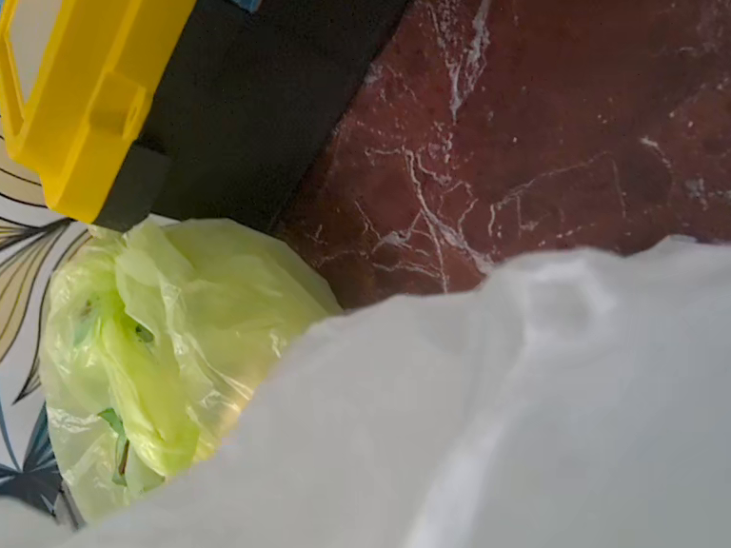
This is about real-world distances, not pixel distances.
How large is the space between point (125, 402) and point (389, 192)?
0.191 metres

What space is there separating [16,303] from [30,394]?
0.093m

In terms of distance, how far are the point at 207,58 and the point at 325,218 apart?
4.85 inches

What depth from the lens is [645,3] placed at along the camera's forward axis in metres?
0.314

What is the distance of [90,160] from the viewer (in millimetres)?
346

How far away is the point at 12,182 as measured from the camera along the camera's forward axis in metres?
0.518

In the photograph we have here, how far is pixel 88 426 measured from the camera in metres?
0.389

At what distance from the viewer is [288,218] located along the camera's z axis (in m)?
0.454

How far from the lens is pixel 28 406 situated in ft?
1.921

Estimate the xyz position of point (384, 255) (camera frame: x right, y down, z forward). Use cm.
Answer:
(0.8, -0.8, 38.7)

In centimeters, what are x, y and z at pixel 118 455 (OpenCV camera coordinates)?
(-16.3, 11.1, 39.3)

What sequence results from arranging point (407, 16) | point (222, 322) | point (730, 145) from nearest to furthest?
point (730, 145)
point (222, 322)
point (407, 16)

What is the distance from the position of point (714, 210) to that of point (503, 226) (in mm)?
90

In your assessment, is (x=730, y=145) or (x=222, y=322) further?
(x=222, y=322)

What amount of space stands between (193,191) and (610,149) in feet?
0.756

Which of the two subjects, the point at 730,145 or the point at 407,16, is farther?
the point at 407,16

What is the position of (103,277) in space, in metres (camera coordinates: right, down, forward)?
(-0.157, 0.002, 0.365)

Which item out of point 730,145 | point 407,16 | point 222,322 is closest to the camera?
point 730,145

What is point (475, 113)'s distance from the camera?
363 mm

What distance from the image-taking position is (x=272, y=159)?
16.50 inches

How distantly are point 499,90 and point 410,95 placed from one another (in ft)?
0.200

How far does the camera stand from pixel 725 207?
0.272 m

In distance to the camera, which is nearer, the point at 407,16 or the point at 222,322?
the point at 222,322
